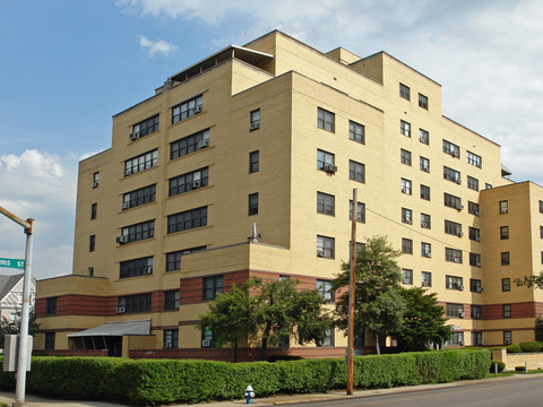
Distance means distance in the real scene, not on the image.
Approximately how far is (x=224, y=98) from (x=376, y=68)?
50.7 feet

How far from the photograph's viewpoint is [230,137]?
1765 inches

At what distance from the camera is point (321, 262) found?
40.6 m

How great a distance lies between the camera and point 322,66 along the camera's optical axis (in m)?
49.0

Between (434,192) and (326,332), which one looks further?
(434,192)

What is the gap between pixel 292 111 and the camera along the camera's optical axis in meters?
40.3

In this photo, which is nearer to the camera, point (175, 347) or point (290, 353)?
point (290, 353)

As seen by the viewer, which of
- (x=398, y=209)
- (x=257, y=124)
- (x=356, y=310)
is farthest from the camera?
(x=398, y=209)

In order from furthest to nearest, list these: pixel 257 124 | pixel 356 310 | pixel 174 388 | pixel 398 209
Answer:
pixel 398 209 → pixel 257 124 → pixel 356 310 → pixel 174 388

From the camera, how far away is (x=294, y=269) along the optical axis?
127 feet

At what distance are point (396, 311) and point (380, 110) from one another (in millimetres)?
19894

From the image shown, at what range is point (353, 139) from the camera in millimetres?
44768

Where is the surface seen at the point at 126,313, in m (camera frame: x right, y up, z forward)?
(-11.63, -8.83, 51.74)

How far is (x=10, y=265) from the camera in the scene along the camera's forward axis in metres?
24.5

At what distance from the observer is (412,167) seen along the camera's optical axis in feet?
179

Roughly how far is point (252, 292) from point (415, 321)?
1112cm

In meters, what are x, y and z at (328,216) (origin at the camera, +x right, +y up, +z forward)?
(3.75, -0.85, 41.69)

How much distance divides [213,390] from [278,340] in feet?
23.5

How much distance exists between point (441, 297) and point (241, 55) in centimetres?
2703

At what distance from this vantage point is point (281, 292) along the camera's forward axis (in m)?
33.3

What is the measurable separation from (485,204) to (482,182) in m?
2.76

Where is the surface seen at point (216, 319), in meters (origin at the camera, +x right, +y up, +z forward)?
(-2.80, -5.94, 32.87)
